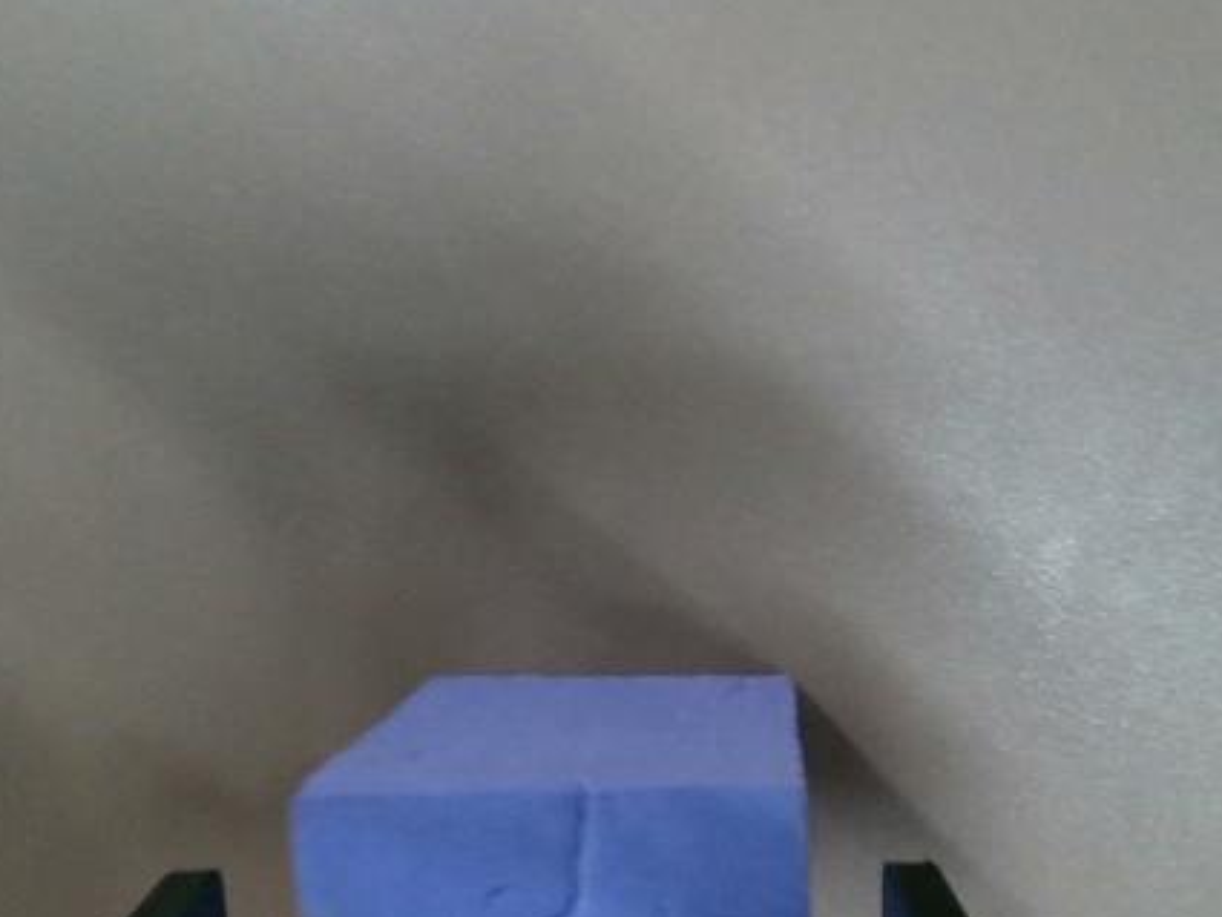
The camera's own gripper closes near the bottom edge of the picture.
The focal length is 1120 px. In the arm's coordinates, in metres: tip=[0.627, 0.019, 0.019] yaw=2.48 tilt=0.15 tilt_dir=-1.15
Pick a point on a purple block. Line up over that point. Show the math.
Purple block: pixel (556, 869)
Going straight down, the gripper lands at: (557, 883)
Offset right in the picture ≈ 0.007 m
Offset up in the picture ≈ 0.017 m
Picture right, in the arm's axes = (cos(yaw), sin(yaw)) = (cos(2.48), sin(2.48)) = (-0.789, 0.614)
Picture up, in the arm's axes = (-sin(yaw), cos(yaw)) = (-0.614, -0.789)
Move = offset right * picture right + offset up * picture up = 0.007 * (-0.789, 0.614) + 0.017 * (-0.614, -0.789) = (-0.016, -0.009) m
Goal = tip + move = (0.627, 0.019) + (-0.016, -0.009) = (0.611, 0.010) m
Length of the move = sqrt((-0.016)^2 + (-0.009)^2) = 0.018 m
Lined up to begin with (within 0.02 m)? 0.018 < 0.02, so yes
